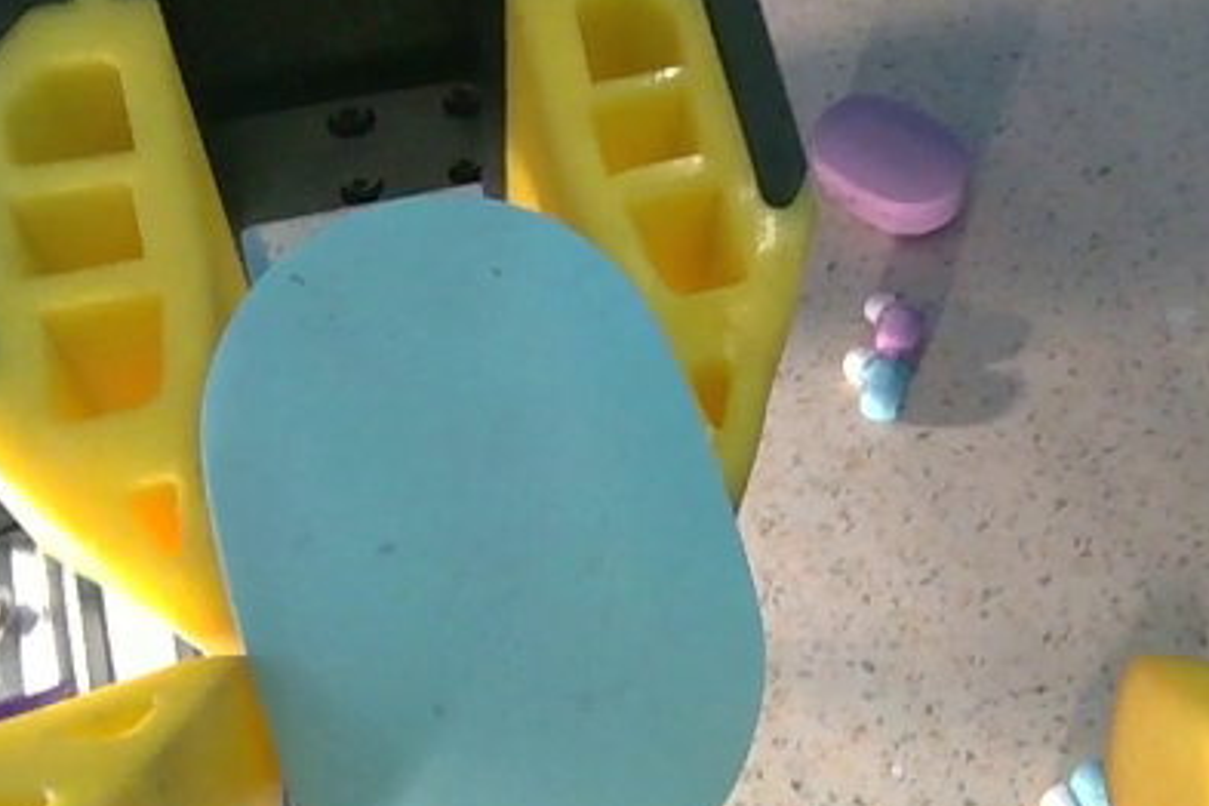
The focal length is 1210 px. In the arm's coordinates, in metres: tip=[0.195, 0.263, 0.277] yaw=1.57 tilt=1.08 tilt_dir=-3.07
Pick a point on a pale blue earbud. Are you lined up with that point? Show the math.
Pale blue earbud: at (1078, 801)
Going straight down, the gripper lands at: (696, 721)
Error right in the picture ≈ 0.067 m
Error up in the picture ≈ 0.042 m (as if seen from straight overhead; perspective puts the point's pixel below the landing spot)
Picture right, in the arm's axes = (cos(yaw), sin(yaw)) = (cos(1.57), sin(1.57)) = (0.001, 1.000)
Picture up, in the arm's axes = (-sin(yaw), cos(yaw)) = (-1.000, 0.001)
Move = error right × picture right + error up × picture up = 0.067 × (0.001, 1.000) + 0.042 × (-1.000, 0.001) = (-0.042, 0.067) m
Target = tip + move = (0.195, 0.263) + (-0.042, 0.067) = (0.153, 0.330) m
Distance to move = √((-0.042)² + 0.067²) = 0.079 m
Lined up (within 0.02 m)? 0.079 ≥ 0.02, so no
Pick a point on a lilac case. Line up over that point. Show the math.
Lilac case: at (890, 164)
Going straight down, the gripper lands at: (696, 721)
Error right in the picture ≈ 0.039 m
Error up in the picture ≈ 0.248 m
Picture right, in the arm's axes = (cos(yaw), sin(yaw)) = (cos(1.57), sin(1.57)) = (0.001, 1.000)
Picture up, in the arm's axes = (-sin(yaw), cos(yaw)) = (-1.000, 0.001)
Move = error right × picture right + error up × picture up = 0.039 × (0.001, 1.000) + 0.248 × (-1.000, 0.001) = (-0.248, 0.039) m
Target = tip + move = (0.195, 0.263) + (-0.248, 0.039) = (-0.053, 0.302) m
Distance to move = √((-0.248)² + 0.039²) = 0.251 m
Lined up to begin with (within 0.02 m)? 0.251 ≥ 0.02, so no
